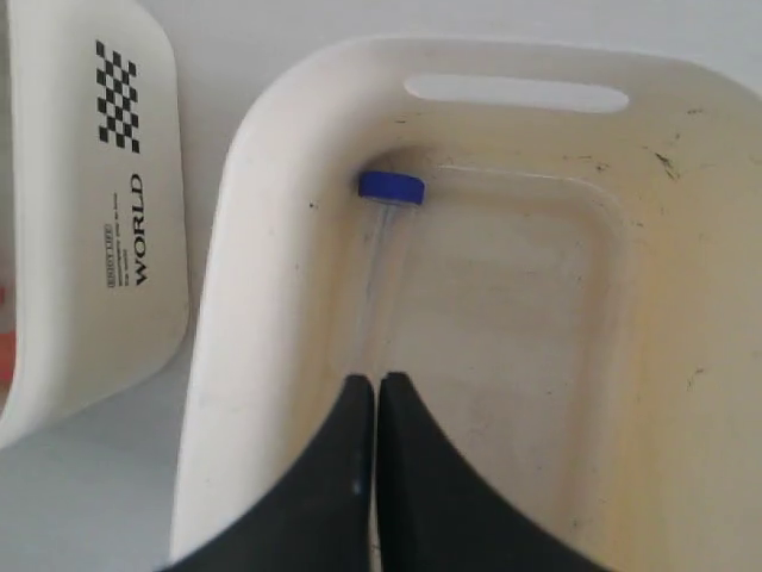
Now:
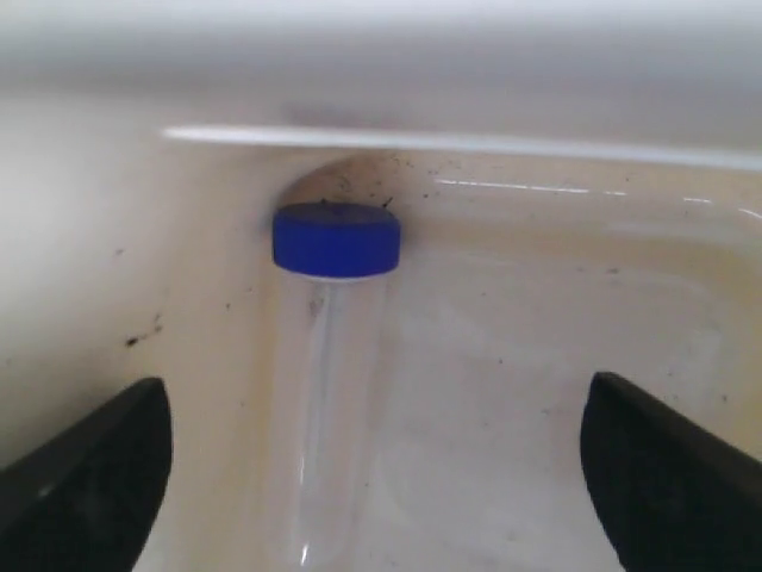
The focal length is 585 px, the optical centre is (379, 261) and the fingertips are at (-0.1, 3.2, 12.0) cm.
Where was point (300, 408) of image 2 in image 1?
[362, 279]
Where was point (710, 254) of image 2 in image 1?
[573, 205]
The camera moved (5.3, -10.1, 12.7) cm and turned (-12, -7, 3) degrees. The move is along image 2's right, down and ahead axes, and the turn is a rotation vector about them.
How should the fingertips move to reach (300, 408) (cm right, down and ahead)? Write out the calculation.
Same point in image 1: (362, 279)
Lens distortion: small
Without the rotation = (362, 279) rotated by (12, 7, -3) degrees = (432, 154)
Disparity in y = 154 − 408 = -254 px
Pixels from centre = 154 − 261 = -107 px
Depth = (focal length × move down − pixels from centre × move ahead) / disparity = (585 × (-10.1) − (-107) × 12.7) / (-254) = (-5908.5 − (-1358.9)) / (-254) = -4549.6 / (-254) = 17.9 cm
Right of the camera = (x − centre x) × depth / focal length = (300 − 379) × 17.9 / 585 = -2.4 cm
Down from the camera = (y − centre y) × depth / focal length = (408 − 261) × 17.9 / 585 = 4.5 cm
From the fingertips = (right, down, depth) − fingertips = (-2.4, 4.5, 17.9) − (-0.1, 3.2, 12.0) = (-2.3, 1.3, 5.9) cm
If I closed now, would that point be between the fingertips? no
